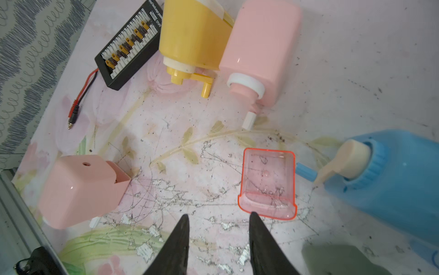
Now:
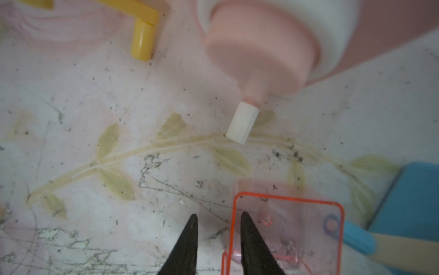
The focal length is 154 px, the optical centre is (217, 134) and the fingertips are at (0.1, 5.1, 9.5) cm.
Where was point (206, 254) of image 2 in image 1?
[234, 195]
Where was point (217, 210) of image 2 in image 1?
[239, 169]
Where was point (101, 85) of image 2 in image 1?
[186, 110]
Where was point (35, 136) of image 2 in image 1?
[156, 134]
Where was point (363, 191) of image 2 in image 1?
[323, 157]
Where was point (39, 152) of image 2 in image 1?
[157, 142]
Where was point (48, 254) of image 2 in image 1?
[155, 193]
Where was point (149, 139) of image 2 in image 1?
[206, 133]
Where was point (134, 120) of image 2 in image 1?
[200, 125]
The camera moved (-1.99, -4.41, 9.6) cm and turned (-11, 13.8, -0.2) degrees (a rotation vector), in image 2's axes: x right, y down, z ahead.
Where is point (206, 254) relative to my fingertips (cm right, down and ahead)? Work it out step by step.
Match in image 1: (234, 195)
Lens distortion: small
Corrected for the turn = (234, 195) rotated by (11, -13.8, 0.2) degrees = (197, 163)
Parallax in y = 163 - 254 = -91 px
Pixels from centre = 163 - 134 = 29 px
Depth = (focal length × move down - pixels from centre × move ahead) / parallax = (154 × (-4.41) - 29 × 9.6) / (-91) = (-679.14 - 278.4) / (-91) = -957.54 / (-91) = 10.5 cm
Right of the camera ≈ -0.7 cm
Down from the camera ≈ 7.6 cm
Offset = (right, down, depth) - fingertips = (-0.7, 7.6, 10.5) - (0.1, 5.1, 9.5) = (-0.8, 2.5, 1.0) cm
Between the fingers? no
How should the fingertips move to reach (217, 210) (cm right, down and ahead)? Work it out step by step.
Match in image 1: (239, 169)
Lens distortion: small
Corrected for the turn = (239, 169) rotated by (11, -13.8, 0.2) degrees = (201, 139)
Parallax in y = 139 - 210 = -71 px
Pixels from centre = 139 - 134 = 5 px
Depth = (focal length × move down - pixels from centre × move ahead) / parallax = (154 × (-4.41) - 5 × 9.6) / (-71) = (-679.14 - 48) / (-71) = -727.14 / (-71) = 10.2 cm
Right of the camera ≈ 0.0 cm
Down from the camera ≈ 4.7 cm
Offset = (right, down, depth) - fingertips = (0.0, 4.7, 10.2) - (0.1, 5.1, 9.5) = (-0.1, -0.4, 0.7) cm
Between the fingers? maybe
